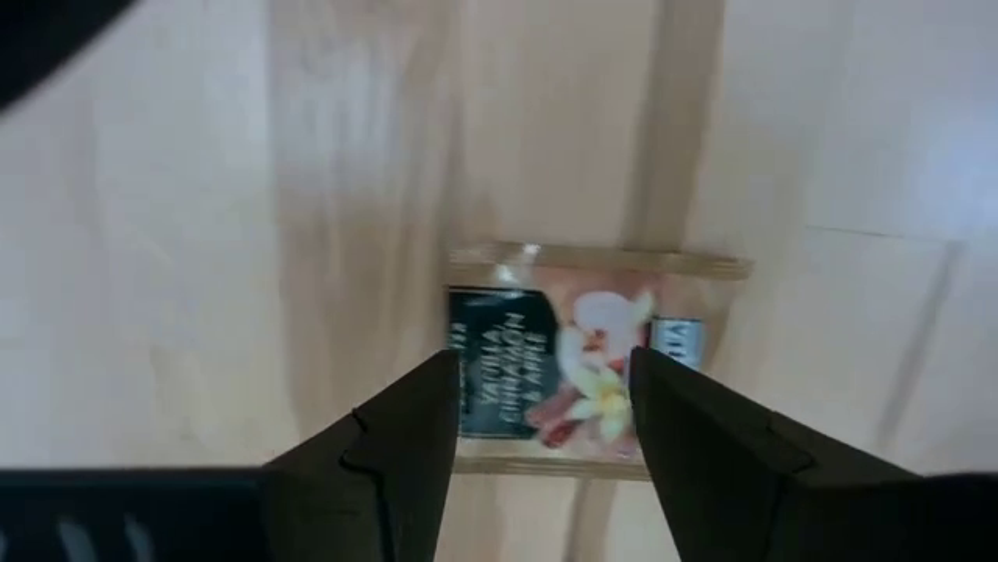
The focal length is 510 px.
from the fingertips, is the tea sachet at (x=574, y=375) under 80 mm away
yep
